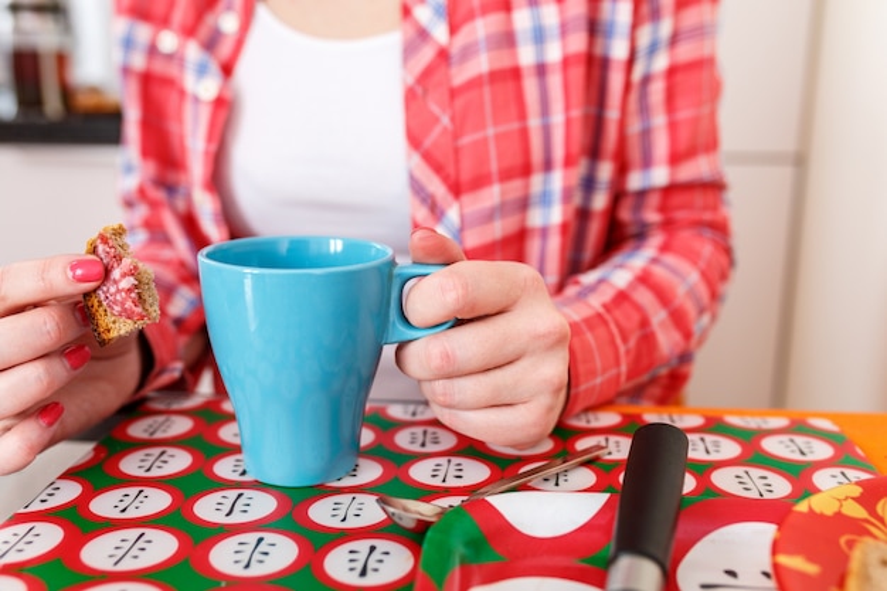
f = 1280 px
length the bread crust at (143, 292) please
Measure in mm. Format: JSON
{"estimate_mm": 53}
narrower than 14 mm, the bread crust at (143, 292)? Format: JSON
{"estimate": false}
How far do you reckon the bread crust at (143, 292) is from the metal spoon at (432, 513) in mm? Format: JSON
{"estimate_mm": 176}
